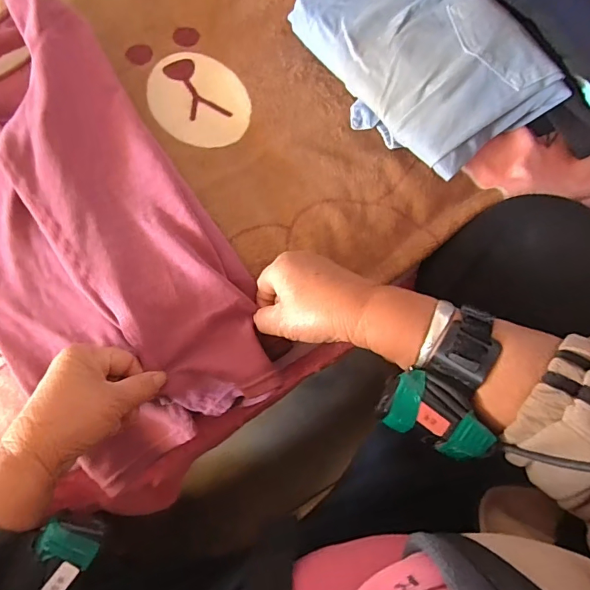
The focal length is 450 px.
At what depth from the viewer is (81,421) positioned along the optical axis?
1.010 ft

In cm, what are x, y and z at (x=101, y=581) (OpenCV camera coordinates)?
(-26.7, 39.3, 63.3)

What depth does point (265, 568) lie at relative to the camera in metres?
0.298

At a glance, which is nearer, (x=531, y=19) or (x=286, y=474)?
(x=531, y=19)

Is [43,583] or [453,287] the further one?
[453,287]

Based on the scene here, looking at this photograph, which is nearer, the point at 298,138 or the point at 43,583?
the point at 43,583

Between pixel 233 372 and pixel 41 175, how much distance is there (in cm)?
25.6

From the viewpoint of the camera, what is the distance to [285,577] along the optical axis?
0.292m

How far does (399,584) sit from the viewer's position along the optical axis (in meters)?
0.228

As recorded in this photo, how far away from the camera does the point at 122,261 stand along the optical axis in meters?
0.388

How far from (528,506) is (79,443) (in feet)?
1.036

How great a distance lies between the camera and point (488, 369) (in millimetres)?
301

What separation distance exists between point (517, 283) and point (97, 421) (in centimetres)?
33.5

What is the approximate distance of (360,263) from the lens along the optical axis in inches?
16.95

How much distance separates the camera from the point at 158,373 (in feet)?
1.237

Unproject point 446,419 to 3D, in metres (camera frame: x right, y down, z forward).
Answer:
(0.101, 0.082, 0.306)

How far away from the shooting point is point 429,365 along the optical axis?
0.317 metres

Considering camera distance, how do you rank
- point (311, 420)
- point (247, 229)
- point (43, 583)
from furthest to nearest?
1. point (311, 420)
2. point (247, 229)
3. point (43, 583)

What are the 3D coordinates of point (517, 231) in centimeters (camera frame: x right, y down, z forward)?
(18.0, -5.2, 36.4)

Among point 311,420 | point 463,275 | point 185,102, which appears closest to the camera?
point 463,275

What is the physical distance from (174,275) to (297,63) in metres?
0.278

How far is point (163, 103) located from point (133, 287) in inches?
8.97

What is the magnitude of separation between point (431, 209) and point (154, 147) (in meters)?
0.278
